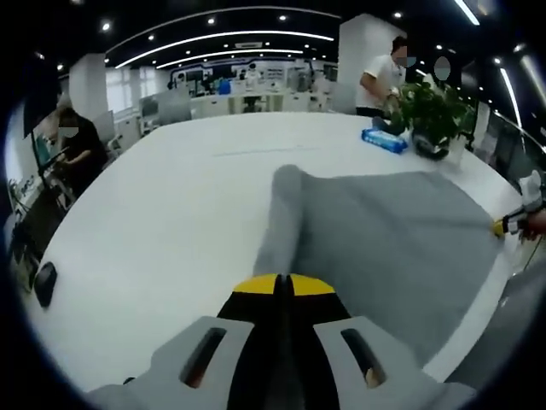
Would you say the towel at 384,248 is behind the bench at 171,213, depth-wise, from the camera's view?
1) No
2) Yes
1
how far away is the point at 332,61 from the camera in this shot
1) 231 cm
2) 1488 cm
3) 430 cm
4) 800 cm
3
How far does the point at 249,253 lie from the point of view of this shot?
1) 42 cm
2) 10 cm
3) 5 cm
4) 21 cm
4
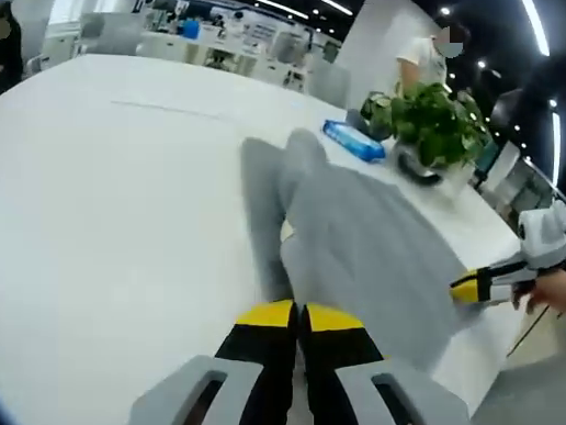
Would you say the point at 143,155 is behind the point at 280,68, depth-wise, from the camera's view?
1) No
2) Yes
1
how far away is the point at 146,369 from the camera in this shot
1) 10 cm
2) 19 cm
1
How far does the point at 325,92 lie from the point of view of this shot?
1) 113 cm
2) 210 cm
2
